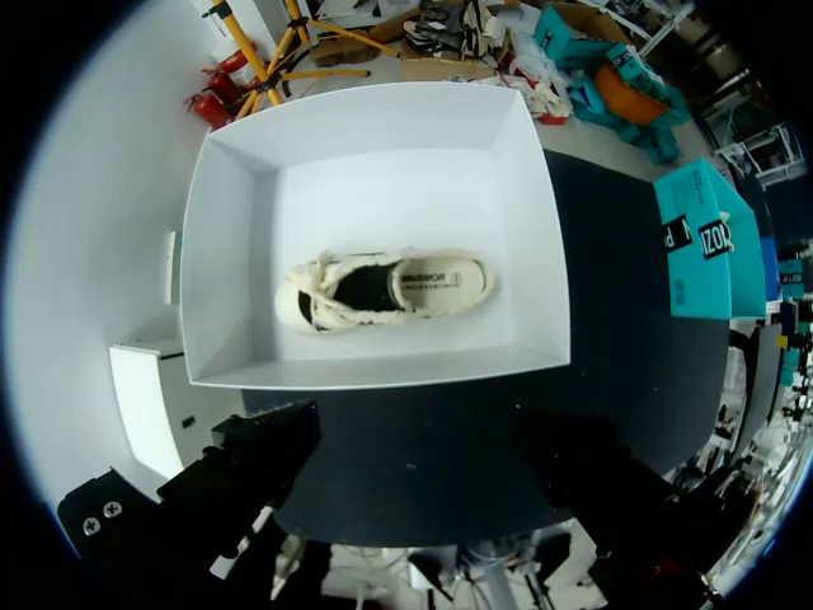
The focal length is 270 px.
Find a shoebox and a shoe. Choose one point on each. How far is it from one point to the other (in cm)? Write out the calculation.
Shoebox: at (419, 164), depth: about 33.9 cm
Shoe: at (339, 291), depth: about 28.5 cm
Offset in the image plane: about 20.6 cm
Depth offset = 33.9 - 28.5 = 5.4 cm
Distance = sqrt(offset in the image plane^2 + depth offset^2) = sqrt(20.6^2 + 5.4^2) = 21.3 cm
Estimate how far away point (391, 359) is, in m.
0.316
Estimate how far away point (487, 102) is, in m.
0.228
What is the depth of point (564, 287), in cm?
20.6
